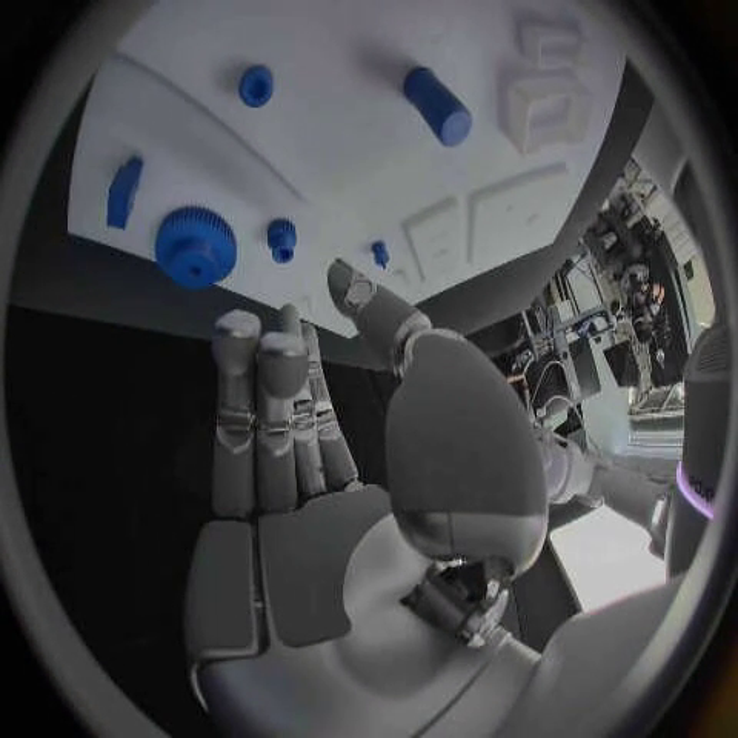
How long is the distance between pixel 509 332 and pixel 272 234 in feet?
5.036

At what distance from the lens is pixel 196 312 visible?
6.95 inches

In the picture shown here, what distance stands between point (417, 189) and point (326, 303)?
0.497 feet

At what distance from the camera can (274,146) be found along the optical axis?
0.259 ft

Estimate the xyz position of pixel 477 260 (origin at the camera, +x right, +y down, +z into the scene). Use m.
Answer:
(0.152, -0.114, 0.238)

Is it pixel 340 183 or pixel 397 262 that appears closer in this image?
pixel 340 183

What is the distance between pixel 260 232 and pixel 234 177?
0.043 m

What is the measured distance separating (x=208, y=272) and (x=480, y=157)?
206 mm

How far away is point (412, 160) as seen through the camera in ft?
0.352

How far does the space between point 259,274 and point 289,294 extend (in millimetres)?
45

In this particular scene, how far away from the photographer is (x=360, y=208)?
0.138 meters

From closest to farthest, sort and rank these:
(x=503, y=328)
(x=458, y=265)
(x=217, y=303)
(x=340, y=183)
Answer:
(x=340, y=183) < (x=217, y=303) < (x=458, y=265) < (x=503, y=328)

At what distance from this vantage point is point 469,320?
0.519 meters

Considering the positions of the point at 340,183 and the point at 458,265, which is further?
the point at 458,265

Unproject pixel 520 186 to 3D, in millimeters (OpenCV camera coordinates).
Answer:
(144, -133, 130)

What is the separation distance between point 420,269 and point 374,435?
118.7 centimetres

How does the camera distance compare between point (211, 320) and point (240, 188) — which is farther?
point (211, 320)

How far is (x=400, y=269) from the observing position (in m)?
0.227

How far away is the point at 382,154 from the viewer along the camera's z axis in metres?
0.100

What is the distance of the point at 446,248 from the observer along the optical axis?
19.7 cm

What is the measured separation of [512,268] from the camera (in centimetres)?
28.6

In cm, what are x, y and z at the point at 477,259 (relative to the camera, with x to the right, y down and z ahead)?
(15.0, -11.4, 23.4)

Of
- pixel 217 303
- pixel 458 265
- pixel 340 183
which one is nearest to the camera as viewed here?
pixel 340 183
